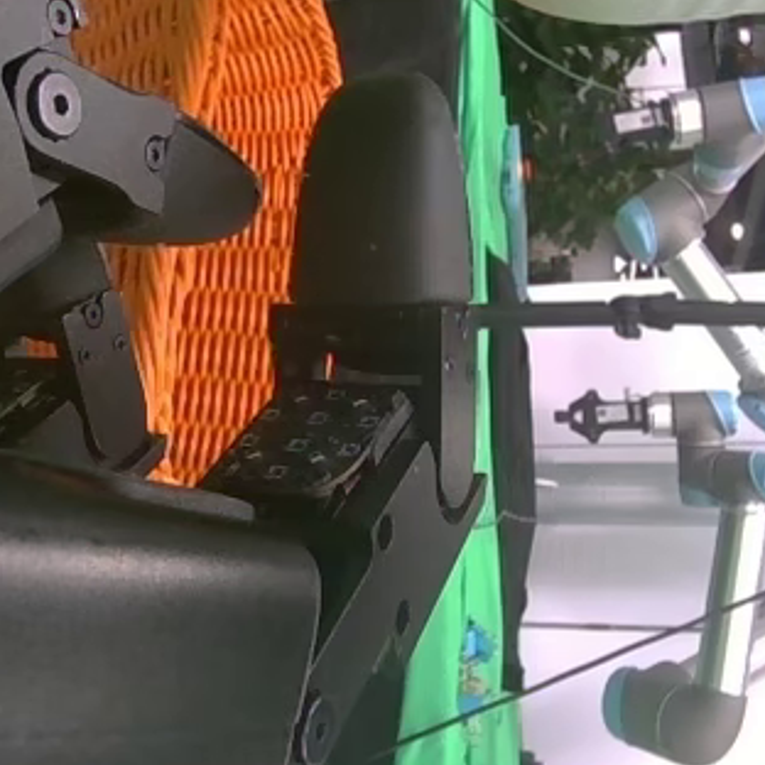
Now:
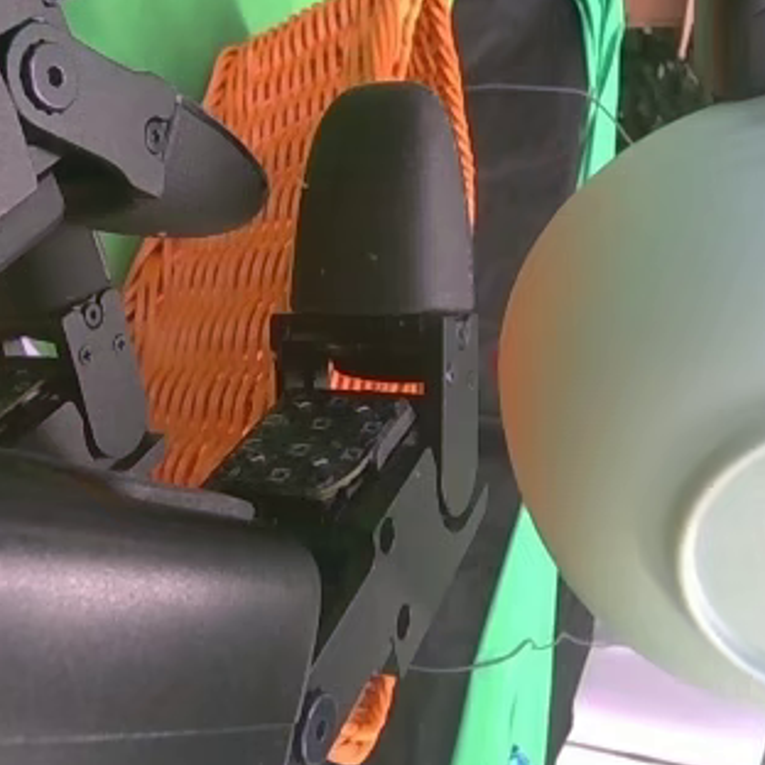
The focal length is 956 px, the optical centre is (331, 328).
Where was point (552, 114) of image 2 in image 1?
[425, 11]
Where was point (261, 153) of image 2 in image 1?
[109, 33]
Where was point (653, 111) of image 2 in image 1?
[535, 12]
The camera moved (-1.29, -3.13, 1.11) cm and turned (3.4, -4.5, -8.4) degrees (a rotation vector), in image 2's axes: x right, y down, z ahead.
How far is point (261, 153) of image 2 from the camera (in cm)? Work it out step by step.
Same point in image 1: (109, 33)
Lens distortion: small
Without the rotation = (109, 33) rotated by (-3.4, 4.5, 8.4) degrees = (229, 75)
Parallax in y = 75 - 153 = -78 px
Pixels from centre = 75 - 328 = -253 px
Depth = (focal length · move down - pixels from centre · move ahead) / parallax = (956 · (-3.13) - (-253) · 1.11) / (-78) = (-2992.28 - (-280.83)) / (-78) = -2711.45 / (-78) = 34.8 cm
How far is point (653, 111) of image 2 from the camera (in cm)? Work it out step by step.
Same point in image 1: (535, 12)
Lens distortion: small
Without the rotation = (535, 12) rotated by (-3.4, 4.5, 8.4) degrees = (651, 106)
Parallax in y = 106 - 111 = -5 px, too small to triangulate
Estimated depth ≈ 482.3 cm
